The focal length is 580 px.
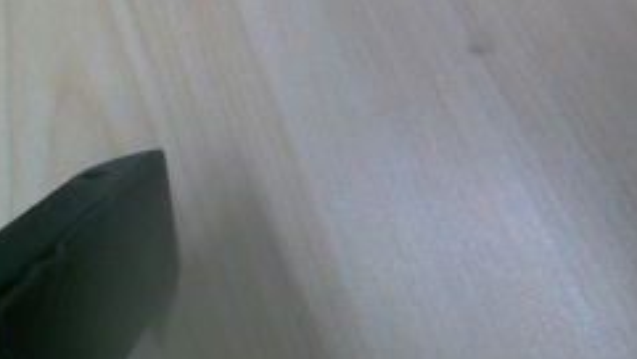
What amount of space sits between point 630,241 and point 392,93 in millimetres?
51

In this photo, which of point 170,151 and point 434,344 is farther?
point 170,151

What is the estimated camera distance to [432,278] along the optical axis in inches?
3.75

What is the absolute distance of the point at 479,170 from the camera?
3.99 inches

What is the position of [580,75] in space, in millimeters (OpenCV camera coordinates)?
(51, -20, 106)

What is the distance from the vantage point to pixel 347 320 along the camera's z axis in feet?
0.311

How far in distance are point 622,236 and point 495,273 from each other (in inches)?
0.91

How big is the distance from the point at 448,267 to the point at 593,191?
0.098ft

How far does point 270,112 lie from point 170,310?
39 mm

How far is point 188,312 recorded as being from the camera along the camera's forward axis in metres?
0.099

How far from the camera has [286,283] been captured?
0.098m

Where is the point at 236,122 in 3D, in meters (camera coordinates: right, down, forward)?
(-0.015, -0.011, 0.112)

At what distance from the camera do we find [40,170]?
4.46 inches

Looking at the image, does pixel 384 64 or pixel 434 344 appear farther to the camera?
pixel 384 64

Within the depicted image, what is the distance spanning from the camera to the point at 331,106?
0.110 m

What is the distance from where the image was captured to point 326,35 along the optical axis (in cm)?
11.7

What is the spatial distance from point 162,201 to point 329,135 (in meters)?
0.037

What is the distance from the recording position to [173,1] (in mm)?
126

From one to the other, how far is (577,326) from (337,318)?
39mm

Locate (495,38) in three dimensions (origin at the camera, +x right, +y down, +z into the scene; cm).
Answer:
(3.6, -2.9, 11.2)
